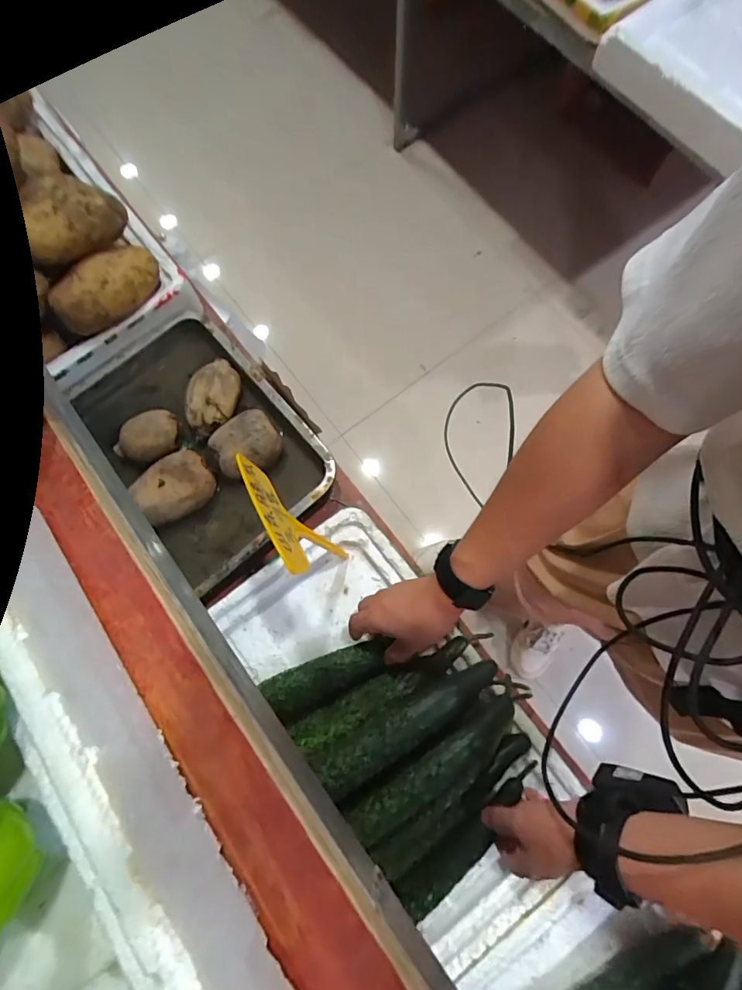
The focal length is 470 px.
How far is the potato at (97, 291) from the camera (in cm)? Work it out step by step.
Edge pixels: (57, 319), (153, 255)
Real span ~ 14.7 cm
Span in pixels = sqrt((153 - 57)**2 + (319 - 255)**2) = 115 px
Distance = focal length * real span / span in pixels = 470 * 14.7 / 115 = 60.1 cm
